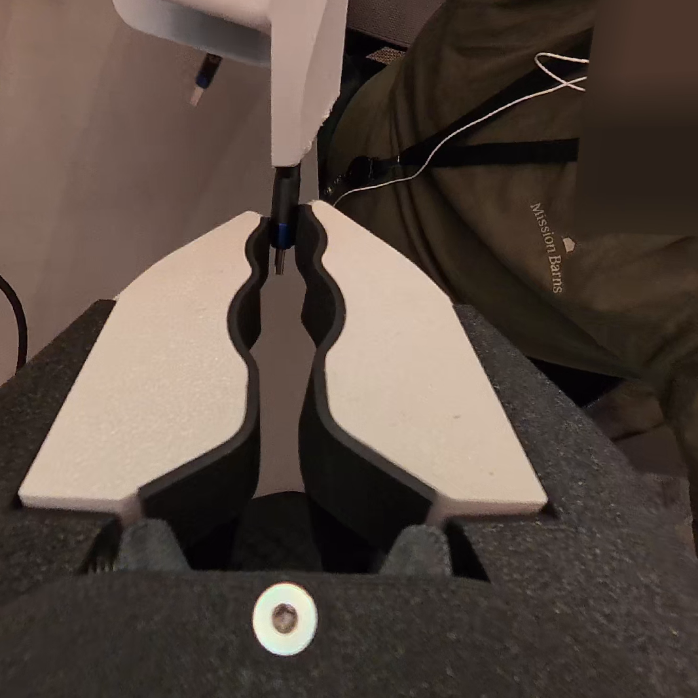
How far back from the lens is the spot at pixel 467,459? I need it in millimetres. ~75 millimeters
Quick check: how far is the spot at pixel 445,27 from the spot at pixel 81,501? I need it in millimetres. ~461 millimeters
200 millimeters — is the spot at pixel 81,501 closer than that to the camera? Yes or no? yes
